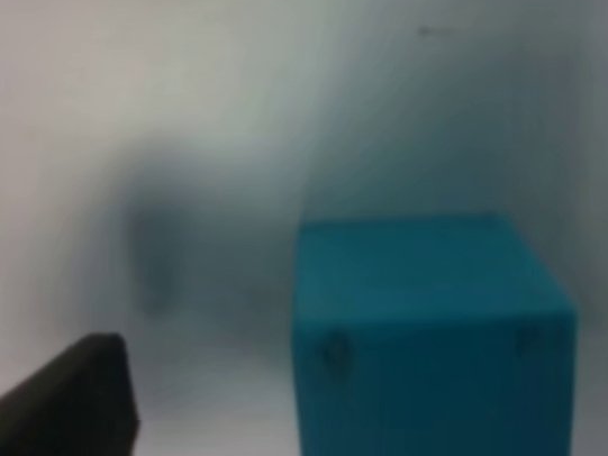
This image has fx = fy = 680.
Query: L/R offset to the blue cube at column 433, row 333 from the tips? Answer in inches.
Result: Approximately 0.3 inches right.
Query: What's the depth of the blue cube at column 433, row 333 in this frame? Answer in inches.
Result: Looks like 3.9 inches.
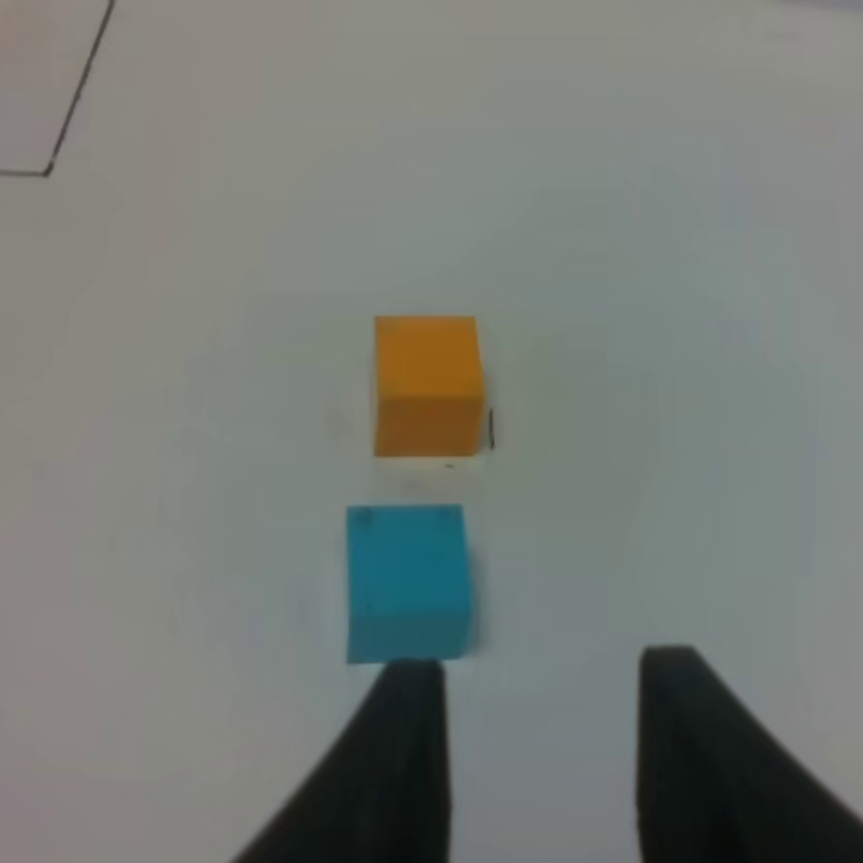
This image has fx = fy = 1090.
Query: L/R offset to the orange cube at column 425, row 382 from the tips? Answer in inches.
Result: Approximately 0.8 inches left.
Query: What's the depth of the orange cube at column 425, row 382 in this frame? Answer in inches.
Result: Looks like 16.1 inches.
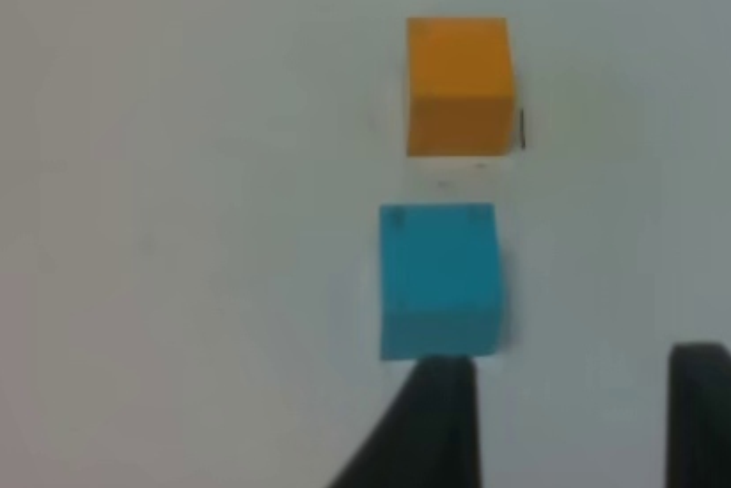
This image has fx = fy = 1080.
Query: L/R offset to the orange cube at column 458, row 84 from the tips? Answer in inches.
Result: Approximately 0.8 inches left.
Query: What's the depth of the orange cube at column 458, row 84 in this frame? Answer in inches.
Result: Looks like 16.1 inches.
